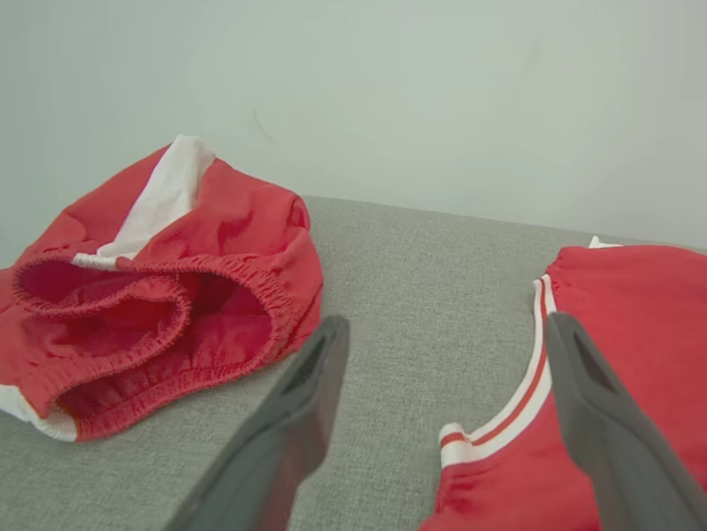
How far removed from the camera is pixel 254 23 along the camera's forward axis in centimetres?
60.1

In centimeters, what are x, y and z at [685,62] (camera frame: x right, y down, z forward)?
(35.7, -22.3, 48.5)

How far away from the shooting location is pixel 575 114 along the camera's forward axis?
0.538 meters

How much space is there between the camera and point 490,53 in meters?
0.541

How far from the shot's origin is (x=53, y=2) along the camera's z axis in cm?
65.7

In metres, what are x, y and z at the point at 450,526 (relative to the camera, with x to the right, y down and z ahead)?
(0.037, 0.101, 0.174)

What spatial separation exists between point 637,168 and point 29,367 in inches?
23.33

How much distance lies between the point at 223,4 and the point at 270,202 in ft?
1.213

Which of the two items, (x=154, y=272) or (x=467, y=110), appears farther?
(x=467, y=110)

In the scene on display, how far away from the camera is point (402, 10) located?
0.551 meters

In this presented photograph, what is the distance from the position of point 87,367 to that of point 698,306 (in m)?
0.318

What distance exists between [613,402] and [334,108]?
0.582 meters

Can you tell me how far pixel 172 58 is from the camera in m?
0.645

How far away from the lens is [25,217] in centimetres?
81.6

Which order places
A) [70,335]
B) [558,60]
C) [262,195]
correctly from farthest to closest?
1. [558,60]
2. [262,195]
3. [70,335]

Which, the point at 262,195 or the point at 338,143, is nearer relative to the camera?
the point at 262,195

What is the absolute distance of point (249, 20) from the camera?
0.601 meters

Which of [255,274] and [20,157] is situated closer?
[255,274]

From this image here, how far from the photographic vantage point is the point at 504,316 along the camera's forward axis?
29.2 cm

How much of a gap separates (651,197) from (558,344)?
0.565 metres

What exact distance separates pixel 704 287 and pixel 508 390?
0.142 metres

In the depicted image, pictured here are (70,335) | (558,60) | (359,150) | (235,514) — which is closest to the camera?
(235,514)

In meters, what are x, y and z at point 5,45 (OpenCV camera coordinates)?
(-0.432, -0.274, 0.700)
